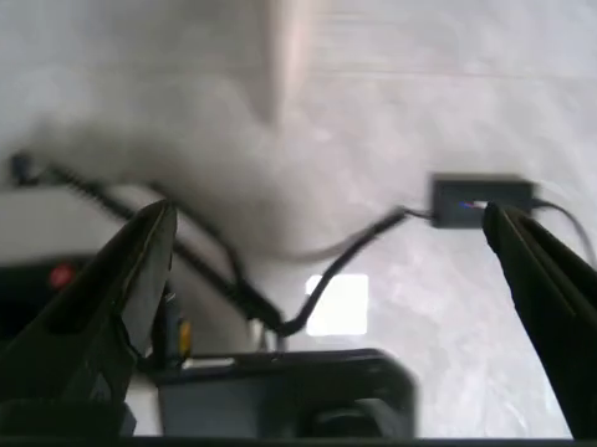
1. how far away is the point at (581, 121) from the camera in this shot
Maybe 82.0 cm.
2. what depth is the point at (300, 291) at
The depth is 80.7 cm.
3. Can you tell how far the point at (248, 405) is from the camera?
I'd estimate 37.4 cm.
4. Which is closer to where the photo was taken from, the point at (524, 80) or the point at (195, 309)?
The nearer one is the point at (195, 309).
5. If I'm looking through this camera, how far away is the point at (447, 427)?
It's 83.6 cm away.
